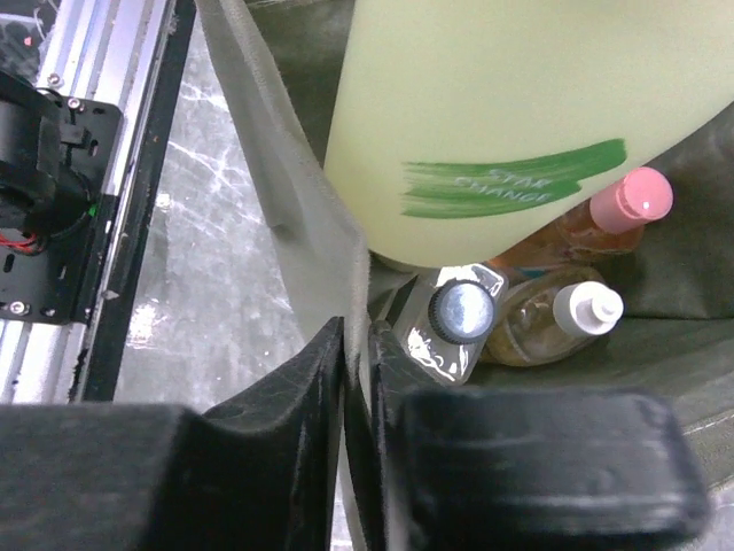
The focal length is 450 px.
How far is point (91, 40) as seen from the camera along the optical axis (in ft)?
1.379

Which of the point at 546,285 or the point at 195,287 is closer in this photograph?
the point at 546,285

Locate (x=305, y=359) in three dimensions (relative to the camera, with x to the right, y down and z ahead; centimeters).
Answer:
(-1.6, 2.0, 10.3)

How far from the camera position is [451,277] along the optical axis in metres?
0.254

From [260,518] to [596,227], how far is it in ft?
0.881

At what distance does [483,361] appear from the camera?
12.56 inches

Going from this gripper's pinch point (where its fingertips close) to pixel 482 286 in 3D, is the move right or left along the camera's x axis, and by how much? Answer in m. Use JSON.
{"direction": "right", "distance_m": 0.061}

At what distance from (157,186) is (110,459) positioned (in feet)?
1.401

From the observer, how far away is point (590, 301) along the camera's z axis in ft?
0.810

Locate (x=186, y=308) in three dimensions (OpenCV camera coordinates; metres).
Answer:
(-0.165, 0.031, 0.391)

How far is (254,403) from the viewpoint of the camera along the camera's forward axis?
0.078 m

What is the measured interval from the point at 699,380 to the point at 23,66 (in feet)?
1.858

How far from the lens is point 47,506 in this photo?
0.095 ft

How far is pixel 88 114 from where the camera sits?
39.9cm

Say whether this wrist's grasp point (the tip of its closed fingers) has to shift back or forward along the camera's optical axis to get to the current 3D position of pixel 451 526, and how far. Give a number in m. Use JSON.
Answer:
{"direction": "back", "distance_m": 0.114}

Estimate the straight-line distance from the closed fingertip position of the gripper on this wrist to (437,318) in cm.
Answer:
9.6

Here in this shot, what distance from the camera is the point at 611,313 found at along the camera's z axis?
9.53 inches

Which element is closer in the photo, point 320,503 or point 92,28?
point 320,503

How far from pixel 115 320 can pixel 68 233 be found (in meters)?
0.082

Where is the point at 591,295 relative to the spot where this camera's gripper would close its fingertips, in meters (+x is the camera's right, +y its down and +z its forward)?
(0.123, -0.004, 0.099)

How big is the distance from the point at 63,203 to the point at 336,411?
0.354m

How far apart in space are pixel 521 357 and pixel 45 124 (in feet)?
1.112

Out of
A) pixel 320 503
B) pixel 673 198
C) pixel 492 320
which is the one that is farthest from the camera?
pixel 673 198

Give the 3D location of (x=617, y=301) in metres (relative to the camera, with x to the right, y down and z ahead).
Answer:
(0.132, 0.016, 0.245)

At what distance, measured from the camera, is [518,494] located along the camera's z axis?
1.19 inches

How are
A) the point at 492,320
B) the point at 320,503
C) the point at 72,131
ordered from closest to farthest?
the point at 320,503, the point at 492,320, the point at 72,131

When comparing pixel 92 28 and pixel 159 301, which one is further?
pixel 92 28
